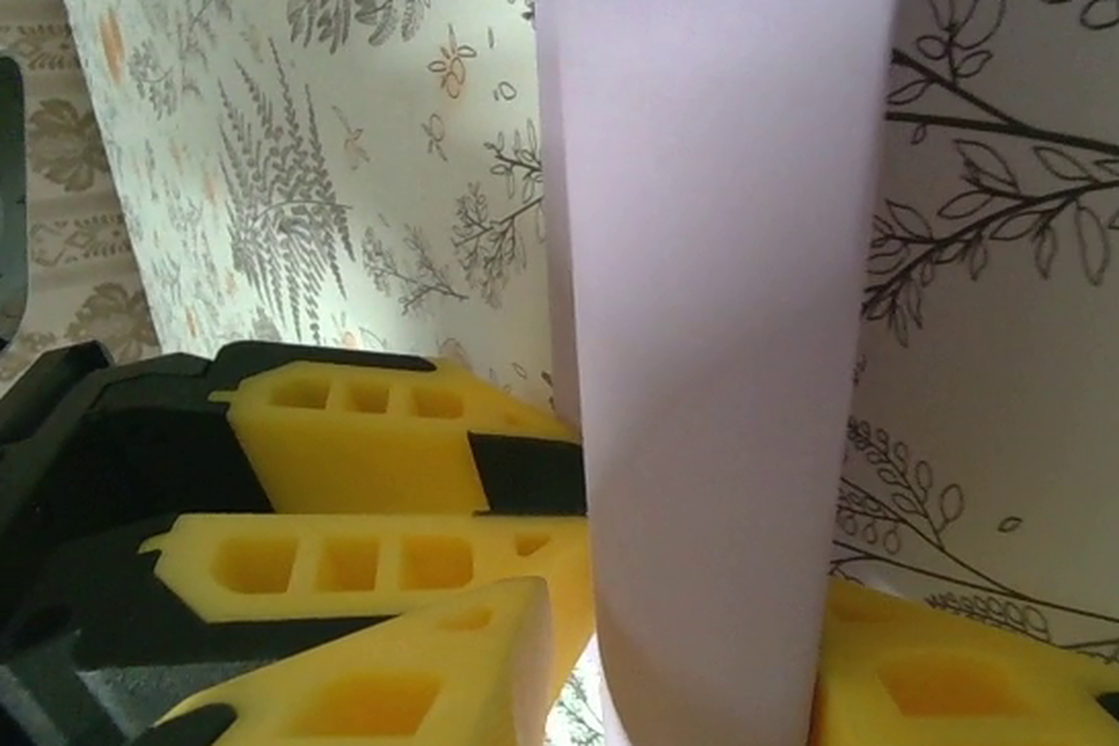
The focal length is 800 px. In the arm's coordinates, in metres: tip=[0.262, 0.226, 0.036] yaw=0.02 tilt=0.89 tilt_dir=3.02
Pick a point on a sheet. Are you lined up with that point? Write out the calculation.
Sheet: pixel (708, 121)
Going straight down, the gripper lands at: (810, 523)
Offset right in the picture ~ 0.020 m, after correcting for the viewing angle (in raw pixels, the point is left of the landing spot)
Offset up in the picture ~ 0.059 m
Picture right, in the arm's axes = (cos(yaw), sin(yaw)) = (cos(0.02), sin(0.02)) = (1.000, 0.020)
Picture up, in the arm's axes = (-sin(yaw), cos(yaw)) = (-0.020, 1.000)
Move = offset right * picture right + offset up * picture up = 0.020 * (1.000, 0.020) + 0.059 * (-0.020, 1.000) = (0.019, 0.059) m
New position = tip + move = (0.262, 0.226) + (0.019, 0.059) = (0.281, 0.285) m
Length of the move = sqrt(0.019**2 + 0.059**2) = 0.062 m
Lined up (within 0.02 m)? 0.062 >= 0.02, so no
